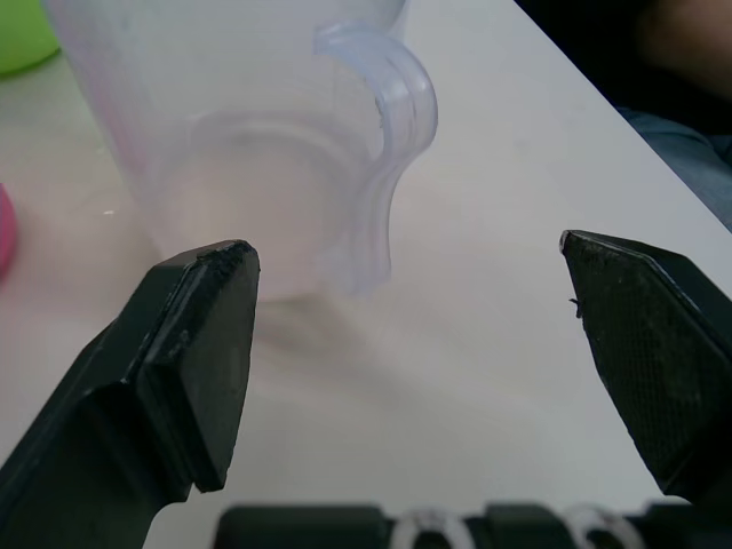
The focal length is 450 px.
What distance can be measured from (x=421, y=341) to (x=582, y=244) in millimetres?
66

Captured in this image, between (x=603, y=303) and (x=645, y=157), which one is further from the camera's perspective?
(x=645, y=157)

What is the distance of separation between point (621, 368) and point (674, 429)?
1.4cm

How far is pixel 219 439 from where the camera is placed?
68 millimetres

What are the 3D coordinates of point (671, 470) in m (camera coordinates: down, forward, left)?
(0.029, 0.063, -0.044)

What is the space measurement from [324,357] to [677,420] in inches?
3.83

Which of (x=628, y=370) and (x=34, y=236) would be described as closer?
(x=628, y=370)

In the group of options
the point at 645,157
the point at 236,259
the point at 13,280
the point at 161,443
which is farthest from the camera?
the point at 645,157

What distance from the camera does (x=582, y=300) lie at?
9.1 cm

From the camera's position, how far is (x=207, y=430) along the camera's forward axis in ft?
0.211

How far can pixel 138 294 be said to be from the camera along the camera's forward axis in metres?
0.065

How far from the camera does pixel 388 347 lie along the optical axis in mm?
145

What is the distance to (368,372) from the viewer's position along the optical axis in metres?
0.140

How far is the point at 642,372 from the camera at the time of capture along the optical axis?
69 mm

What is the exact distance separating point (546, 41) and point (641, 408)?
291 mm

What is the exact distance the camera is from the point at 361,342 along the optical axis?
14.5 centimetres

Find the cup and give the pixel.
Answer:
[263,149]

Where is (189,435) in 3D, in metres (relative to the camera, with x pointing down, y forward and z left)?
(0.023, 0.062, 0.025)
